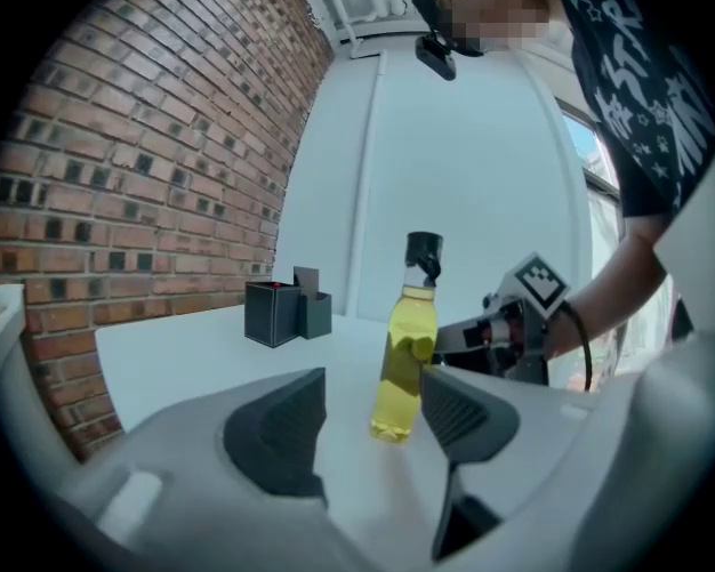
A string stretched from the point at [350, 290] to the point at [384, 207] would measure 33.1 cm.
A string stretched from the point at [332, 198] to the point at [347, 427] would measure 70.4 cm.
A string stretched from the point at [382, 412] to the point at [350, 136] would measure 90.9 cm.
